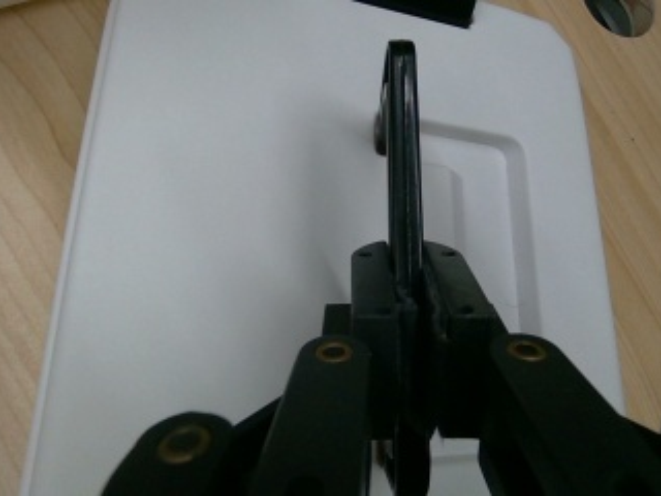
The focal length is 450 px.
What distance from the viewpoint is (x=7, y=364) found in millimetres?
155

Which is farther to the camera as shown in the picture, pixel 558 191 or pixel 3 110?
pixel 558 191

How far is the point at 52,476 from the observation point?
0.489ft

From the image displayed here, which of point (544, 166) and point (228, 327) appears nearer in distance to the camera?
point (228, 327)

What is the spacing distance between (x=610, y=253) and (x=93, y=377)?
21.9cm

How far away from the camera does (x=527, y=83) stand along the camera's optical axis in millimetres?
210

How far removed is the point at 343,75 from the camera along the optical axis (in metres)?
0.19

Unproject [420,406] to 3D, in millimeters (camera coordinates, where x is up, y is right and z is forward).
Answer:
(-31, 18, 87)

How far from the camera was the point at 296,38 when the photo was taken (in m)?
0.19

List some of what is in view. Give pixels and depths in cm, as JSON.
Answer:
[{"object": "white lid", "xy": [238, 238], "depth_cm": 16.9}]

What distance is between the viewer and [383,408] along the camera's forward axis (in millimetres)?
79

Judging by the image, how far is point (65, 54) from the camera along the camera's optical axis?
17.9 cm

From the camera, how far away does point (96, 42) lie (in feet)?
0.60

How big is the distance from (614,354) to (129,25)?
9.46 inches

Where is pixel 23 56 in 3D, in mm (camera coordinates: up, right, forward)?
(72, -114, 176)

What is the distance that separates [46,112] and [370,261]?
0.14 m

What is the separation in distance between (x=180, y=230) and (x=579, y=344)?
16.9 centimetres

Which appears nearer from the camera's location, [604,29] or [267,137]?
[267,137]
